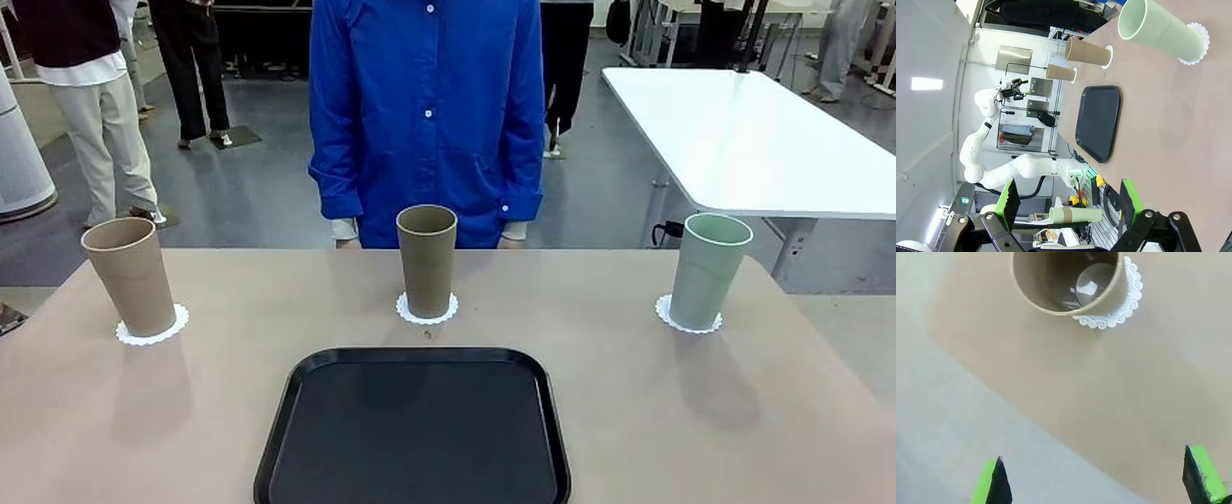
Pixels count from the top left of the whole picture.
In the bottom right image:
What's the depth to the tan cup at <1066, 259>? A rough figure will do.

~13 in

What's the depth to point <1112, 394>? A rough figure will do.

~15 in

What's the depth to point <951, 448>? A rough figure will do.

~57 in

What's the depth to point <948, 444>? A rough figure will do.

~57 in

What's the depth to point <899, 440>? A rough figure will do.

~61 in

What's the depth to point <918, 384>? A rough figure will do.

~57 in

